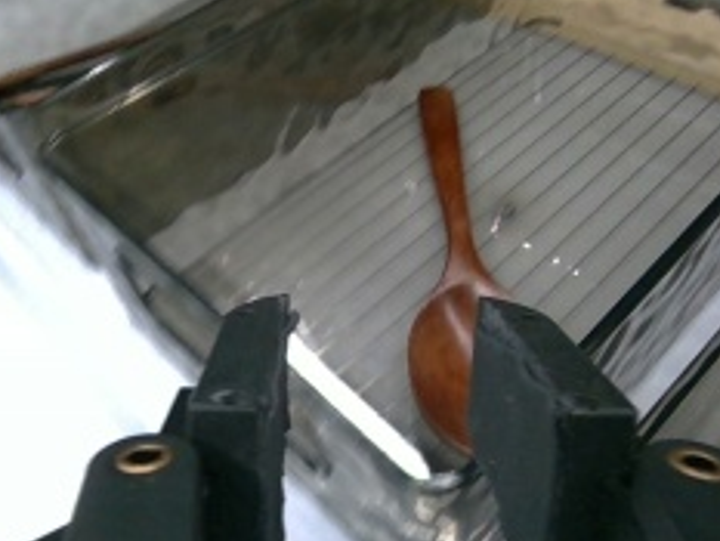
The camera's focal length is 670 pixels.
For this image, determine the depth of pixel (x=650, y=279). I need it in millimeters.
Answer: 140 millimeters
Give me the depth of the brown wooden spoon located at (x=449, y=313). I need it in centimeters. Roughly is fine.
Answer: 21 centimeters
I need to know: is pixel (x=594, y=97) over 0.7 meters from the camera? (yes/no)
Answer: No
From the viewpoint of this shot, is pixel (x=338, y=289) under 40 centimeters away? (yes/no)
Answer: Yes
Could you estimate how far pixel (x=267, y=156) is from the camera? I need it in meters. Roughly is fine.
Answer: 0.26 meters
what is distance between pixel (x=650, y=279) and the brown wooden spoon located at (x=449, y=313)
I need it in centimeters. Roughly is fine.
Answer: 8 centimeters
